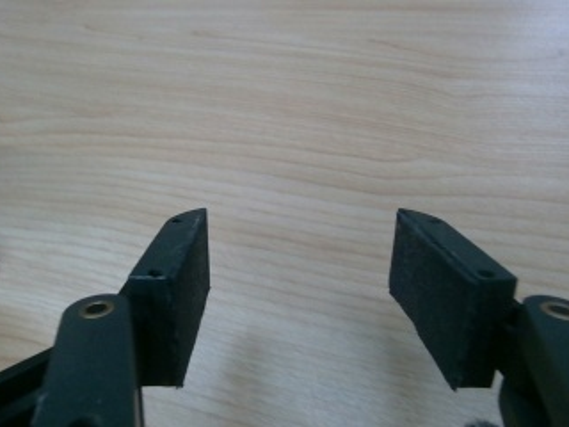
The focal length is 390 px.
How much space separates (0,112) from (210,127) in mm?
134

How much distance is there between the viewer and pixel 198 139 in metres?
0.18

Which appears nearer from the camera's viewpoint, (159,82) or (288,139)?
(288,139)

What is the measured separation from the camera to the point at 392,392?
4.29 inches

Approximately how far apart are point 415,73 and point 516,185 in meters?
0.08

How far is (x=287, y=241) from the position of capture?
0.14 metres

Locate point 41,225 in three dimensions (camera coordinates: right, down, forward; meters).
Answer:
(-0.104, 0.005, 0.160)

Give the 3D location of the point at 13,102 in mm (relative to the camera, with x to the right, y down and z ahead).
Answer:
(-163, -67, 224)

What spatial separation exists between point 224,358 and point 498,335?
7.8cm

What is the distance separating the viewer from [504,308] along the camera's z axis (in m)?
0.07

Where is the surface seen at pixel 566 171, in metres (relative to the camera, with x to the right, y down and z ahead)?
(0.108, -0.016, 0.152)

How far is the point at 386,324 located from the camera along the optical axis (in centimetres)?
12.1

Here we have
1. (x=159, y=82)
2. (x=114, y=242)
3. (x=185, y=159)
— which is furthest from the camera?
(x=159, y=82)

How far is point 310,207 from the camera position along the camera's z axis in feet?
0.50

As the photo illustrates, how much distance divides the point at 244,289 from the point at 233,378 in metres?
0.03

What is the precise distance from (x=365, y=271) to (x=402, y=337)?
0.02 m

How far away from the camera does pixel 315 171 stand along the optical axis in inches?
6.48

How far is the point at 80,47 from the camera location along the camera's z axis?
26.0 cm

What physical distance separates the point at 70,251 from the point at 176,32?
17.5 centimetres

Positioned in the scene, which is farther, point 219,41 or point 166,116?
point 219,41

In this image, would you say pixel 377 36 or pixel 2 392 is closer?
pixel 2 392

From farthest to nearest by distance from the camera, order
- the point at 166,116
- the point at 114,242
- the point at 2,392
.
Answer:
1. the point at 166,116
2. the point at 114,242
3. the point at 2,392

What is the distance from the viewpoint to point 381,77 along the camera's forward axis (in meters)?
0.20
